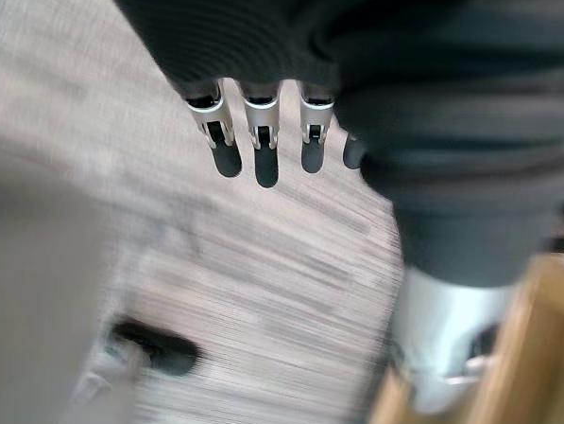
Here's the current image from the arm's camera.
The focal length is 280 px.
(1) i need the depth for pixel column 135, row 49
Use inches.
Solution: 19.3
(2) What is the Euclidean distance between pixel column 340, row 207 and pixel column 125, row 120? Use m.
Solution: 0.450
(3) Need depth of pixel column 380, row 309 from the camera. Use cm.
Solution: 69.0
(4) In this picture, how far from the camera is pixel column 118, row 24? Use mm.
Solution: 483
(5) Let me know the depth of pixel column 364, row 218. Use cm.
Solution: 66.7
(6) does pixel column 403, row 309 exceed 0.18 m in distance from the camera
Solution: no
